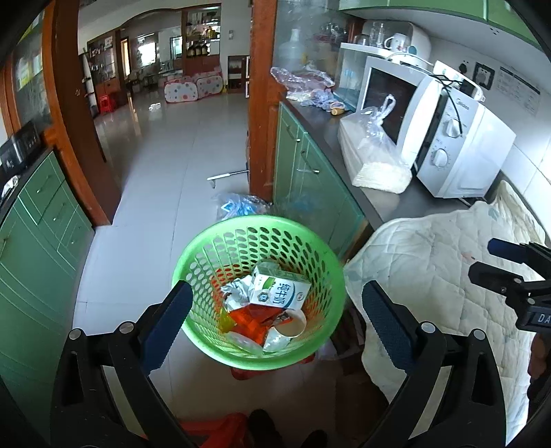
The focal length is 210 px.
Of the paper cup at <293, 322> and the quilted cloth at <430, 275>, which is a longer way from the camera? paper cup
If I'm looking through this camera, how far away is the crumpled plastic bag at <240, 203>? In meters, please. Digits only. 1.206
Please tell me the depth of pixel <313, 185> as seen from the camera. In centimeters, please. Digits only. 63.5
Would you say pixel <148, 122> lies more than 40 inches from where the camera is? yes
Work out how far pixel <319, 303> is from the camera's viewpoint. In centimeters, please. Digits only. 35.9
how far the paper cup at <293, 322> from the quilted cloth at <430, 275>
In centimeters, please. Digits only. 27.2
